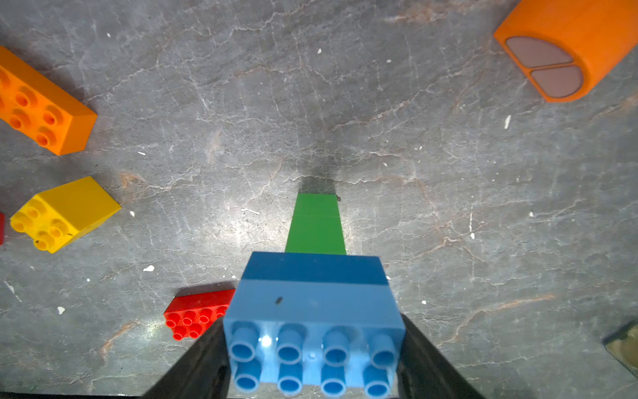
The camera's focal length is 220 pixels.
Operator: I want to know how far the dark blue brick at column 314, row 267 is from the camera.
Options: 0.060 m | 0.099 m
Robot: 0.099 m
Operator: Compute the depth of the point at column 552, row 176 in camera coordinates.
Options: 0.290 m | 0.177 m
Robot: 0.177 m
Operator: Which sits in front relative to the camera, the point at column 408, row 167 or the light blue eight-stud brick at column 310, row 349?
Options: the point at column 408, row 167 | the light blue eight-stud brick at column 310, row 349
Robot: the light blue eight-stud brick at column 310, row 349
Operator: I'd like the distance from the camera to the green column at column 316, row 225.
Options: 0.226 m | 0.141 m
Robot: 0.141 m
